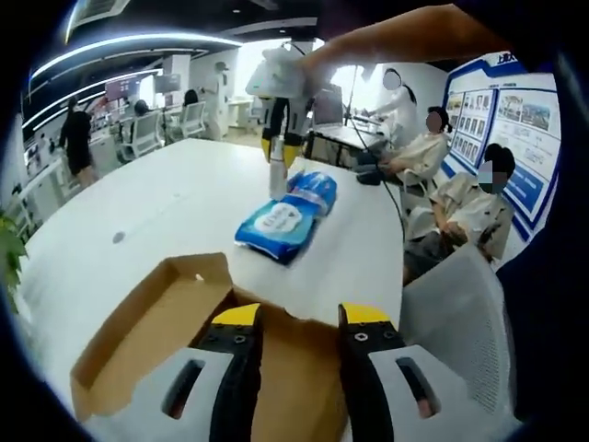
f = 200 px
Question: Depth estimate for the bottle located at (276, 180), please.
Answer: 34.8 cm

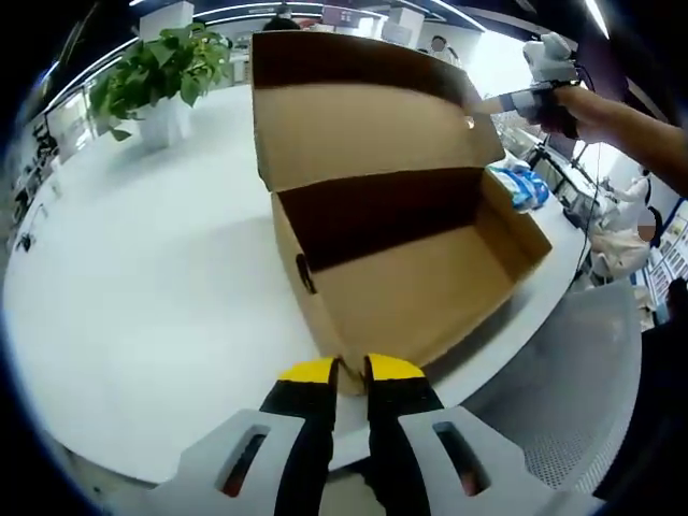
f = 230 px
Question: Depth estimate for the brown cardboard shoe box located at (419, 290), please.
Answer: 24.0 cm

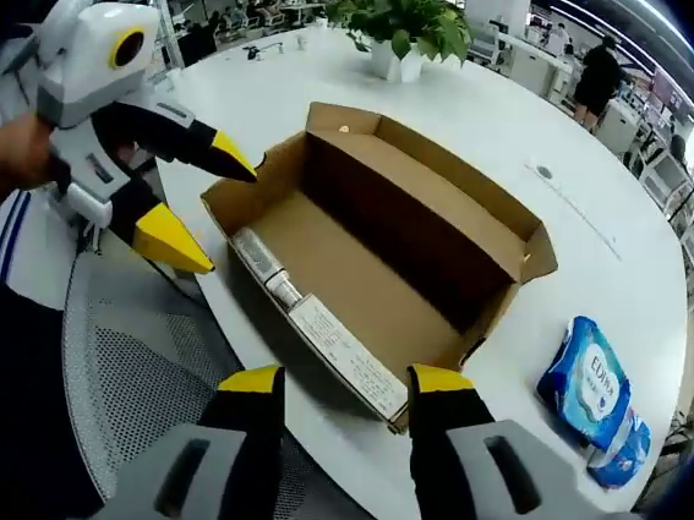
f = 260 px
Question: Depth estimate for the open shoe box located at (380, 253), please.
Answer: 29.9 cm

